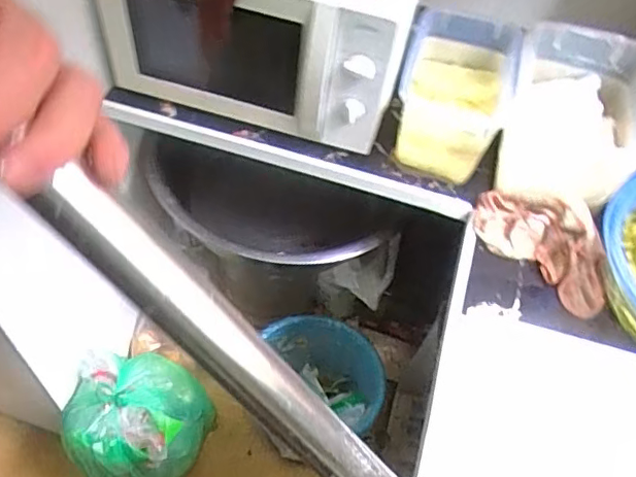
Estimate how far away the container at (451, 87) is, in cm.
80.5
